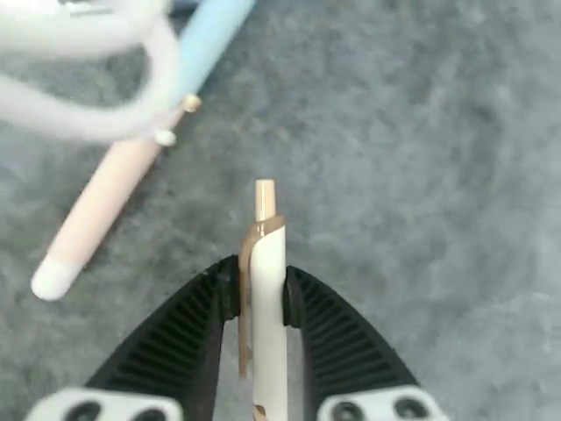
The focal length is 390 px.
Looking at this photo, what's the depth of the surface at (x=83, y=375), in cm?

14.4 centimetres

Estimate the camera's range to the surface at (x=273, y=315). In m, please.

0.124 metres

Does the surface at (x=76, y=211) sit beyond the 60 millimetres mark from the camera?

yes

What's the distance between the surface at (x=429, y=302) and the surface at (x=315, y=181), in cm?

6.6 centimetres

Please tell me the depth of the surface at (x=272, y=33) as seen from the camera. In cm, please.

13.0 centimetres

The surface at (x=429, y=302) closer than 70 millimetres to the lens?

no

